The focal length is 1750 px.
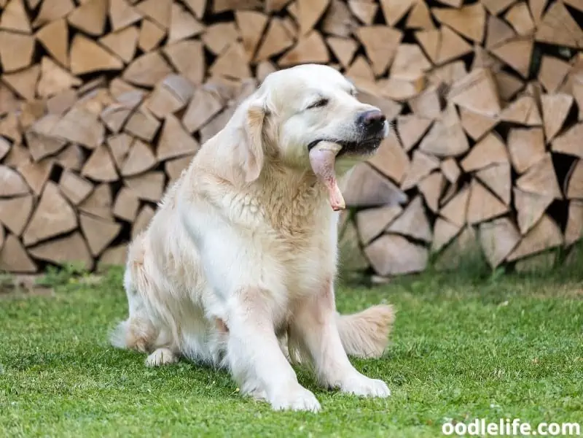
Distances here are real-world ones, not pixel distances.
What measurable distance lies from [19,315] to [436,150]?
340cm

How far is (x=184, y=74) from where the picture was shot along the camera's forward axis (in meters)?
14.0

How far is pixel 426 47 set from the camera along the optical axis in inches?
522

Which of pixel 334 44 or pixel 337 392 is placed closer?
pixel 337 392

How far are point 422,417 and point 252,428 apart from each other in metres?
0.58

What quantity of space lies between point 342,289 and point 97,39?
10.3ft

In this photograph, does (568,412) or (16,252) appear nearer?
(568,412)

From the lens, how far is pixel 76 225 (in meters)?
13.9

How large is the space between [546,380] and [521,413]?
107cm

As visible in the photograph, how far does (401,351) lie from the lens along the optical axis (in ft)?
27.0

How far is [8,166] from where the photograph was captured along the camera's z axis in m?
14.0

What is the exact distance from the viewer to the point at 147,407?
6.02 m

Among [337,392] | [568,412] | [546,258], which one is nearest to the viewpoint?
[568,412]

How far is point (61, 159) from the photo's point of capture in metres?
13.9

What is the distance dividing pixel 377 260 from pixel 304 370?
5.80 meters

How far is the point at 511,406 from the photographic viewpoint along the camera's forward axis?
19.0ft

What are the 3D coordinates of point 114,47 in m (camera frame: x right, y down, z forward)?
(-1.42, -1.37, 14.02)

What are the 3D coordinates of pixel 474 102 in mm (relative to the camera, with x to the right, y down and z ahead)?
(1315, -838, 12617)

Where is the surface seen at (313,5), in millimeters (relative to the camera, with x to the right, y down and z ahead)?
(172, -1653, 13578)

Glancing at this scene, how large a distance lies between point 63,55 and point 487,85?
363 cm

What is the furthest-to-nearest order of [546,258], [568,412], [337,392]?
[546,258], [337,392], [568,412]

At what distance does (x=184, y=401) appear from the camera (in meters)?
6.16

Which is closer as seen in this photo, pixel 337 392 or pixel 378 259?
pixel 337 392
